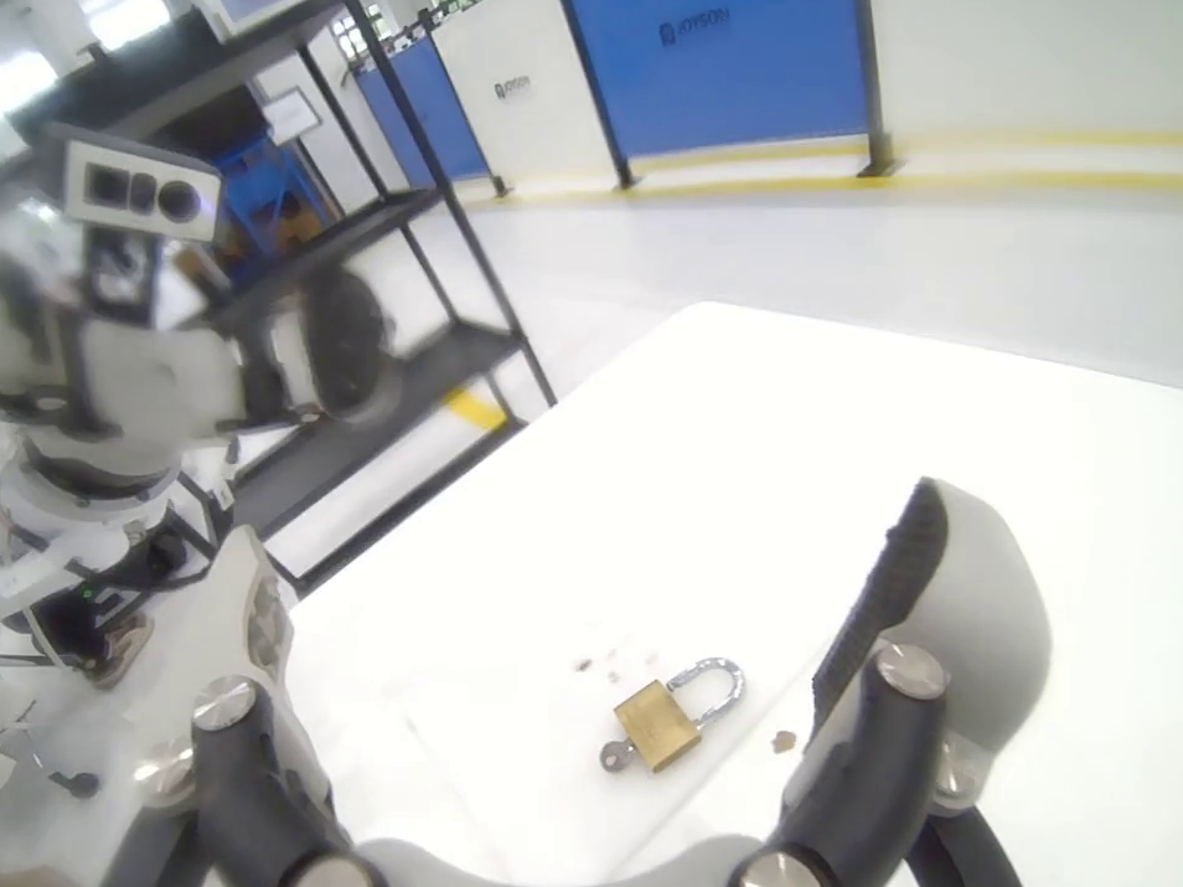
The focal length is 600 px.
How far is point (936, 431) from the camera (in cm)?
42.3
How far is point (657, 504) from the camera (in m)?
0.48
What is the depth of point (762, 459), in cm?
47.2
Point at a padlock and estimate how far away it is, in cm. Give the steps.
Position in the image: (662, 735)
Endpoints: (603, 764), (737, 666)
Size in the image = √((737 − 603)² + (764 − 666)²) = 166 px
True size ≈ 9.8 cm
Distance from the camera = focal length × true size / size in the image = 600 × 9.8 / 166 = 35.4 cm
